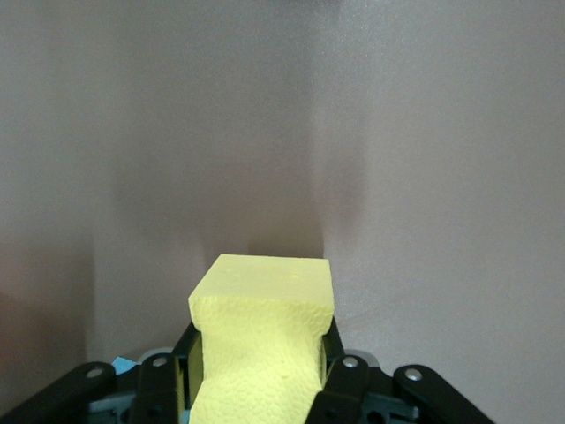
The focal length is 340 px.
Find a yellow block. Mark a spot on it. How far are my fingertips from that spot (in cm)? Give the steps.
Where the fingertips would meet: pixel (263, 345), depth ≈ 16.4 cm
Yellow block: pixel (261, 309), depth ≈ 13.3 cm
Forward = object depth - fingertip depth = 13.3 - 16.4 = -3.1 cm
Right of the fingertips ≈ 0.1 cm
Down from the fingertips ≈ -2.6 cm
Total distance = sqrt(forward^2 + right^2 + down^2) = sqrt((-3.1)^2 + 0.1^2 + (-2.6)^2) = 4.0 cm
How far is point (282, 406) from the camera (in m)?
0.139
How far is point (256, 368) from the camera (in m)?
0.136
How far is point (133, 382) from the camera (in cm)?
11.1
